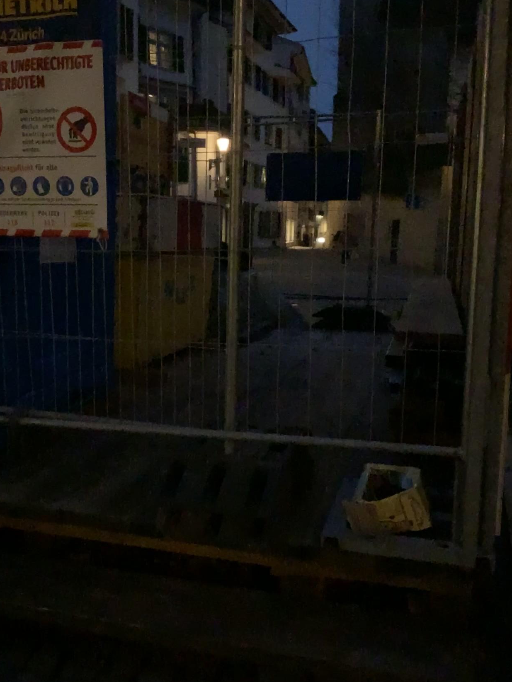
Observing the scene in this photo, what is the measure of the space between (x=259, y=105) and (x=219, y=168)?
0.73 ft

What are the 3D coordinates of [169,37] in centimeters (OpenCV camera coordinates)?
(-27, -94, 201)

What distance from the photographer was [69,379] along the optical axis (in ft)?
7.53

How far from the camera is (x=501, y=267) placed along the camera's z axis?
5.82 ft

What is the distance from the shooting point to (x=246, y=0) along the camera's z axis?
191 cm

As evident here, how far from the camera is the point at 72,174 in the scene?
2.15m

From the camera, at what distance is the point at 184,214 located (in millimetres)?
3824

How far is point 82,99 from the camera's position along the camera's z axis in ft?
6.87

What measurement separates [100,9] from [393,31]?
90cm

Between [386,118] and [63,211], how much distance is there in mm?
1073

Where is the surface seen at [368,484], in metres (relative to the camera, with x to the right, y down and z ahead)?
(0.41, 0.52, 2.43)

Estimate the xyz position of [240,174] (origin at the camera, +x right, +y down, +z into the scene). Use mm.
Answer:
(-47, -515, 2026)

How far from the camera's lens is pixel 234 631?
192 centimetres

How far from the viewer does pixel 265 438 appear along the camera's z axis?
6.92 ft

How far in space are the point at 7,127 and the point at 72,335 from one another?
0.73 m

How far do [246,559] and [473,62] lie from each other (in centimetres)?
158

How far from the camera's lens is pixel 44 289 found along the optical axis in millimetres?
2267

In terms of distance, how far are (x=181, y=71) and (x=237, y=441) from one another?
1178 millimetres
